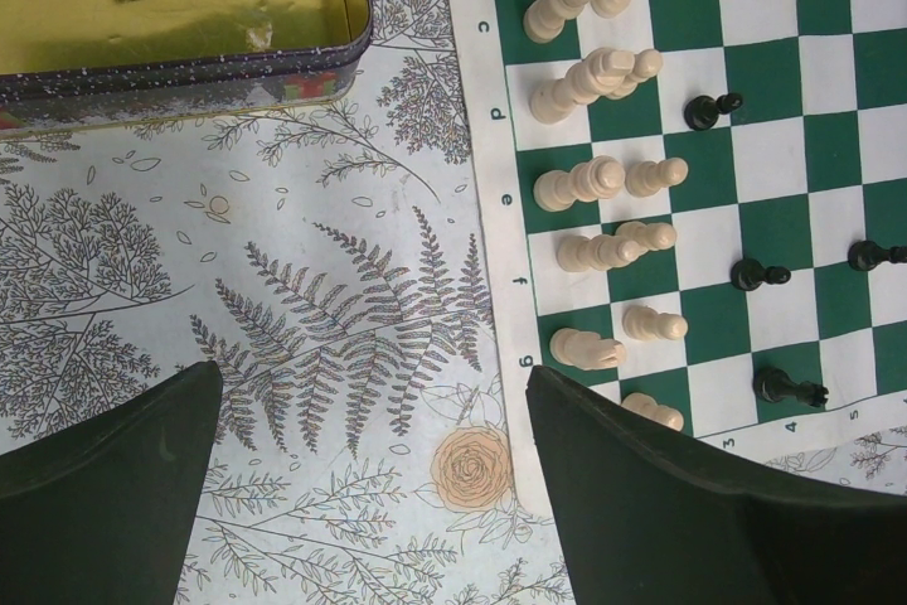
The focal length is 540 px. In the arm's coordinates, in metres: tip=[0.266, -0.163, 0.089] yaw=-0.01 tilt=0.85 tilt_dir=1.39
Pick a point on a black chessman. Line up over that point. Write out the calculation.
Black chessman: at (772, 385)
Where the gripper would land: (342, 343)
Offset right in the image ≈ 0.212 m
Offset up in the image ≈ -0.023 m
Image right, in the arm's axes = (cos(yaw), sin(yaw)) = (cos(-0.01), sin(-0.01)) = (1.000, -0.010)
Image up, in the arm's axes = (-sin(yaw), cos(yaw)) = (0.010, 1.000)
Move = offset right × image right + offset up × image up = 0.212 × (1.000, -0.010) + (-0.023) × (0.010, 1.000) = (0.212, -0.025) m
Target = tip + move = (0.266, -0.163) + (0.212, -0.025) = (0.478, -0.188) m
Distance to move = √(0.212² + (-0.025)²) = 0.213 m
Lined up to begin with (within 0.02 m)? 0.213 ≥ 0.02, so no
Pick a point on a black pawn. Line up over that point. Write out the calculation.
Black pawn: at (702, 112)
Where the gripper would land: (342, 343)
Offset right in the image ≈ 0.164 m
Offset up in the image ≈ 0.105 m
Image right, in the arm's axes = (cos(yaw), sin(yaw)) = (cos(-0.01), sin(-0.01)) = (1.000, -0.010)
Image up, in the arm's axes = (-sin(yaw), cos(yaw)) = (0.010, 1.000)
Move = offset right × image right + offset up × image up = 0.164 × (1.000, -0.010) + 0.105 × (0.010, 1.000) = (0.165, 0.103) m
Target = tip + move = (0.266, -0.163) + (0.165, 0.103) = (0.431, -0.060) m
Distance to move = √(0.165² + 0.103²) = 0.195 m
Lined up to begin with (within 0.02 m)? 0.195 ≥ 0.02, so no
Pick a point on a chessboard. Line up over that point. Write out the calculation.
Chessboard: at (799, 185)
Where the gripper would land: (342, 343)
Offset right in the image ≈ 0.226 m
Offset up in the image ≈ 0.075 m
Image right, in the arm's axes = (cos(yaw), sin(yaw)) = (cos(-0.01), sin(-0.01)) = (1.000, -0.010)
Image up, in the arm's axes = (-sin(yaw), cos(yaw)) = (0.010, 1.000)
Move = offset right × image right + offset up × image up = 0.226 × (1.000, -0.010) + 0.075 × (0.010, 1.000) = (0.227, 0.073) m
Target = tip + move = (0.266, -0.163) + (0.227, 0.073) = (0.493, -0.090) m
Distance to move = √(0.227² + 0.073²) = 0.238 m
Lined up to begin with (within 0.02 m)? 0.238 ≥ 0.02, so no
